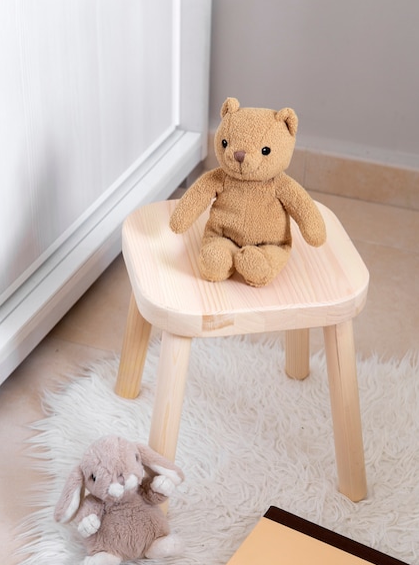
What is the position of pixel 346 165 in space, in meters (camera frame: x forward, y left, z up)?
(1.82, -0.31, 0.27)

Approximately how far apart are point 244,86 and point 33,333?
82 cm

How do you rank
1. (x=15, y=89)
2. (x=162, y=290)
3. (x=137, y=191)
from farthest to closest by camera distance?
1. (x=137, y=191)
2. (x=15, y=89)
3. (x=162, y=290)

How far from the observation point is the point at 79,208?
1.45 metres

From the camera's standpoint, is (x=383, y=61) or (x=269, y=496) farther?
(x=383, y=61)

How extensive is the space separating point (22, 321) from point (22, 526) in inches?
13.0

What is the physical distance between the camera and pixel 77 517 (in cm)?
102

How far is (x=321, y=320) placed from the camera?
3.26 ft

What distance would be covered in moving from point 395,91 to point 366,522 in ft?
3.20

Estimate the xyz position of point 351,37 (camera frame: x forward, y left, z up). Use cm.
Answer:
(168, -30, 51)

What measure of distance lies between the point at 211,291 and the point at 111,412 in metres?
0.37

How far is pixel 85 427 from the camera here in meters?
1.24

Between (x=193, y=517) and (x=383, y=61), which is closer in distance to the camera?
(x=193, y=517)

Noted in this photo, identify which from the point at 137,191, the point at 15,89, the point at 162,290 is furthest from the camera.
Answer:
the point at 137,191

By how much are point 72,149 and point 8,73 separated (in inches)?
9.6

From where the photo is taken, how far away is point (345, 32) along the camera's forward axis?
1682mm

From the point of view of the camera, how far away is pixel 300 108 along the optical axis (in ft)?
5.90

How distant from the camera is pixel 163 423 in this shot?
3.40 feet

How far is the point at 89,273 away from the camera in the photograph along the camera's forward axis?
1449 millimetres

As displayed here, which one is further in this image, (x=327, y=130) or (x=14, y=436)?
(x=327, y=130)

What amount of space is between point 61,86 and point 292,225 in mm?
439

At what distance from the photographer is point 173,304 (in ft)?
3.17

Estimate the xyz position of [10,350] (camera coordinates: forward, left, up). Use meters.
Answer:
(1.25, 0.31, -0.11)
